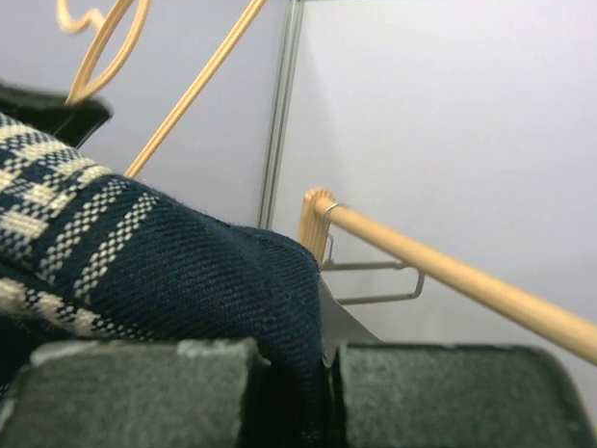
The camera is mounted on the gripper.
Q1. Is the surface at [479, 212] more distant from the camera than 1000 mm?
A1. No

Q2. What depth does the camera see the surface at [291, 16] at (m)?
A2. 0.878 m

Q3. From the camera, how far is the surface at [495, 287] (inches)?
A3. 13.0 in

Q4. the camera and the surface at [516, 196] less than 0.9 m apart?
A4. Yes

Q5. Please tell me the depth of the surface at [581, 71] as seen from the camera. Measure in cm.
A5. 53.8 cm

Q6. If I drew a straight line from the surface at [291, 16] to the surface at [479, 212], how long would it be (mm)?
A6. 613 mm

